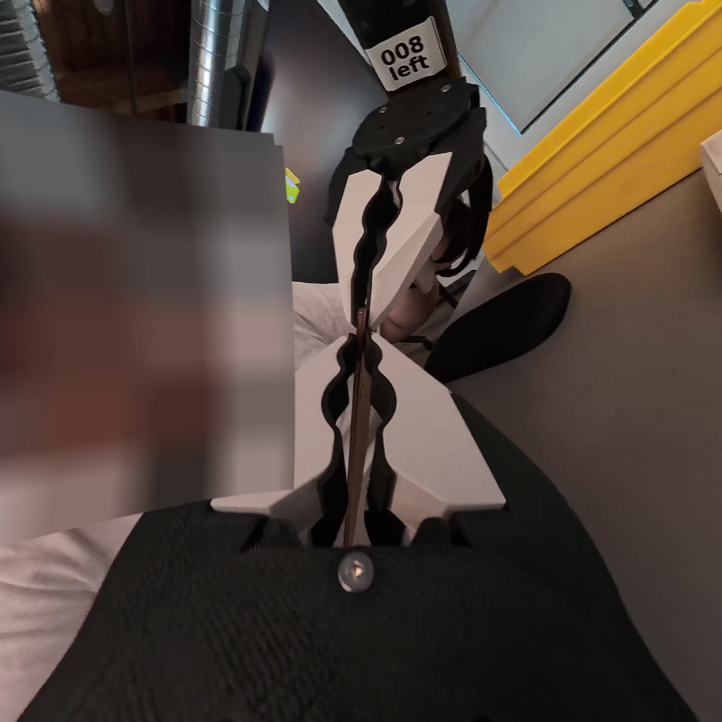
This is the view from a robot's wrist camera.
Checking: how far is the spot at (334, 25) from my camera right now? 1.129 metres
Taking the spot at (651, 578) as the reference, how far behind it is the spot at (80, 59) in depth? 2.079 metres
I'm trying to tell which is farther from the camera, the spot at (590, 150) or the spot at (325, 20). the spot at (325, 20)
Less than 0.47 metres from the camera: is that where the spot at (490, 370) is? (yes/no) yes
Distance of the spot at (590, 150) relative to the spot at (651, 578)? 0.363 metres
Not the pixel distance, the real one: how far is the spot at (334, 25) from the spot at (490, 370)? 1.519 metres
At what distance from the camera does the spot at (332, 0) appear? 1.995 metres
